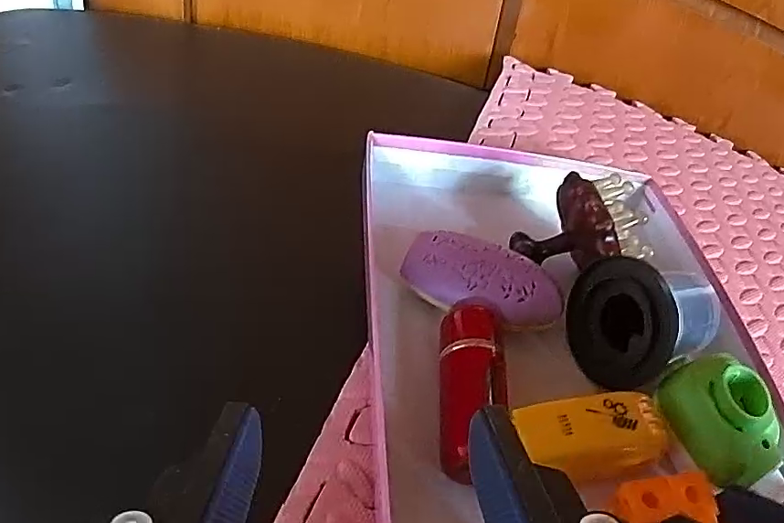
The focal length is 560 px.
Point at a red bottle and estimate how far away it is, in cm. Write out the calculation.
Position in the image: (470, 342)
Edges: (439, 393), (507, 393)
Apparent span = 507 - 439 = 68 px
Actual span ~ 2.5 cm
Depth = focal length * actual span / apparent span = 560 * 2.5 / 68 = 20.6 cm
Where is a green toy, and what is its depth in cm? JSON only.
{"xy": [714, 400], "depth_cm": 18.7}
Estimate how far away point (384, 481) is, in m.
0.161
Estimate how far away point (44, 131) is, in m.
0.401
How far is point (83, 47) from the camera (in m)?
0.544
